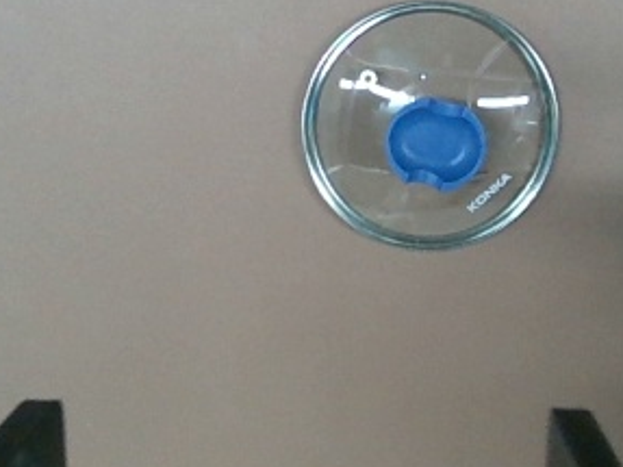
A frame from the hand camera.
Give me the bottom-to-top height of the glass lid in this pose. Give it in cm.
6.0
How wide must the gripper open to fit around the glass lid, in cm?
17.3
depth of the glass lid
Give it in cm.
51.8
